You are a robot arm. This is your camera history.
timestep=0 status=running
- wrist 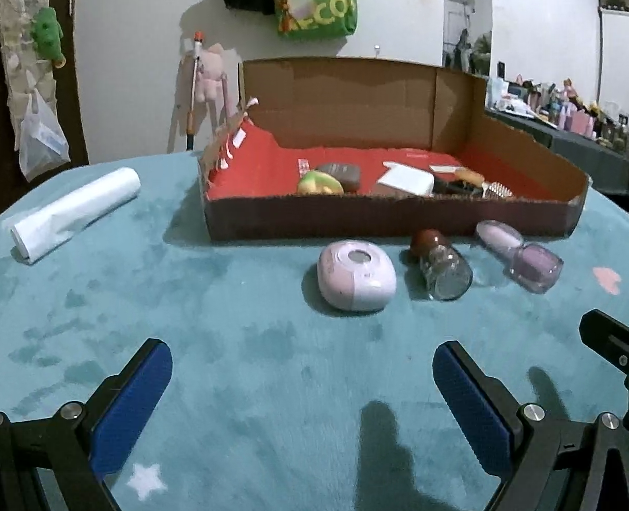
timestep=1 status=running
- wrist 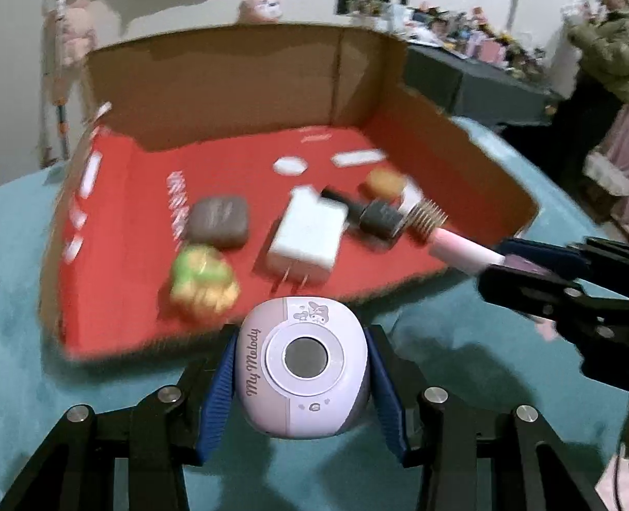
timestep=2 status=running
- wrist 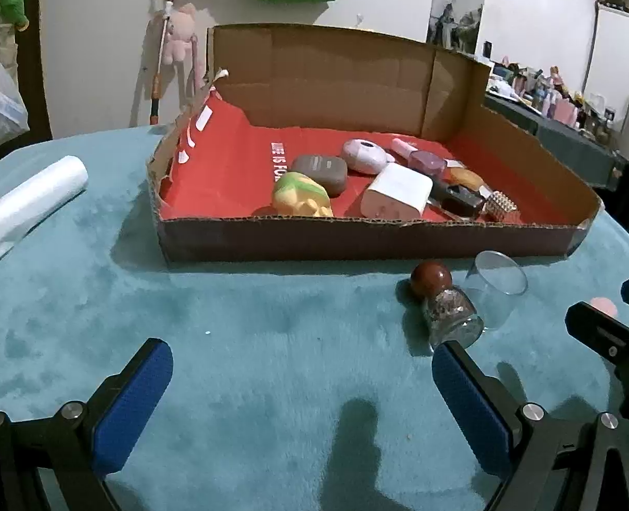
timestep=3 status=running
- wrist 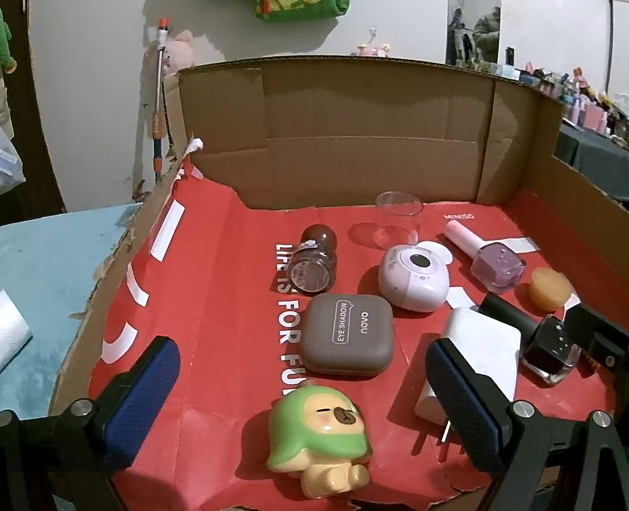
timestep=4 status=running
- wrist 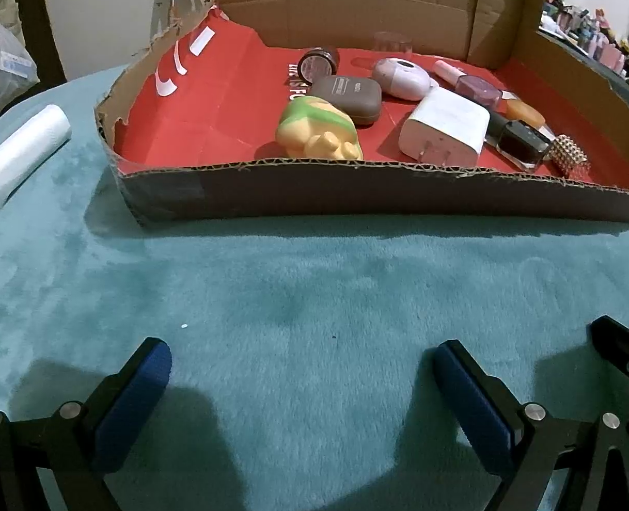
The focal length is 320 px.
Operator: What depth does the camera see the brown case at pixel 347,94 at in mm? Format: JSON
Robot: {"answer_mm": 180}
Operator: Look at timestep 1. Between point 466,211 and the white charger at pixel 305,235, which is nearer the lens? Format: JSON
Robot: {"answer": "white charger at pixel 305,235"}
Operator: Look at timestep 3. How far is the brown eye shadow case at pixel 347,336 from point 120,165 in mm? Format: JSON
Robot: {"answer_mm": 1345}
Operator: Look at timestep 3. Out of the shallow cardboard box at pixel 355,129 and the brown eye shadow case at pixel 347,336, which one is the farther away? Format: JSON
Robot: {"answer": "shallow cardboard box"}
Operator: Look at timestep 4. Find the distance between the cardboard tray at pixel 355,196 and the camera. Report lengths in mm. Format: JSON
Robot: {"answer_mm": 128}
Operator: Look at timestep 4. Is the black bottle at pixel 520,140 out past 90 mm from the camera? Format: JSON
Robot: {"answer": true}
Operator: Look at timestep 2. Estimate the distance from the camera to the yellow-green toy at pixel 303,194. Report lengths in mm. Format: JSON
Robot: {"answer_mm": 196}
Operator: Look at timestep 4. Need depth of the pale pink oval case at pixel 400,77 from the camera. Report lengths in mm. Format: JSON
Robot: {"answer_mm": 195}
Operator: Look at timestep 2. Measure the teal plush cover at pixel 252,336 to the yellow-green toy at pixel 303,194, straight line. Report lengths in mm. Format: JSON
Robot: {"answer_mm": 93}
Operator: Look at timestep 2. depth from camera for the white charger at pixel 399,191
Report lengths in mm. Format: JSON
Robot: {"answer_mm": 228}
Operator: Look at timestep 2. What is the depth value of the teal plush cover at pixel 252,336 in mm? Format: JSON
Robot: {"answer_mm": 153}
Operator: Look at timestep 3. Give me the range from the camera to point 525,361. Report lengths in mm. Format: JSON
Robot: {"answer_mm": 154}
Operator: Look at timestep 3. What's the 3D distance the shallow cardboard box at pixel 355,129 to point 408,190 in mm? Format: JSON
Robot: {"answer_mm": 81}
